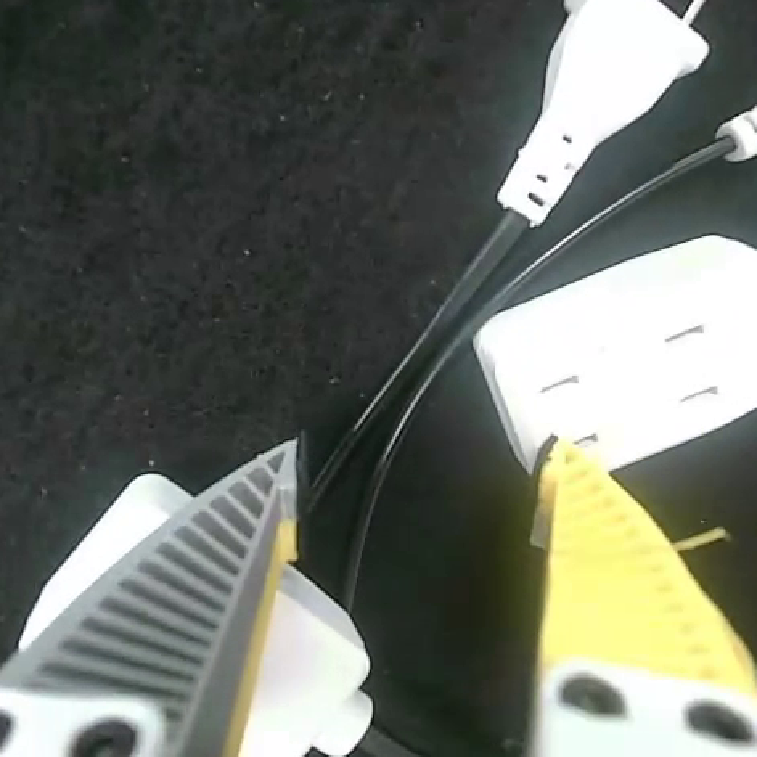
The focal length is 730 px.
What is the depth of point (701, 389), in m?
0.12
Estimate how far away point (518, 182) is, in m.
0.12
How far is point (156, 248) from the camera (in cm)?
12.2
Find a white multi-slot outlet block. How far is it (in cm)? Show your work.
Pixel: (642, 352)
Opposite edges: (620, 264), (689, 439)
Size in the image = sqrt((689 - 620)**2 + (439 - 264)**2) = 188 px
Physical size ~ 3.0 cm
Depth = focal length * physical size / size in the image = 730 * 3.0 / 188 = 11.6 cm
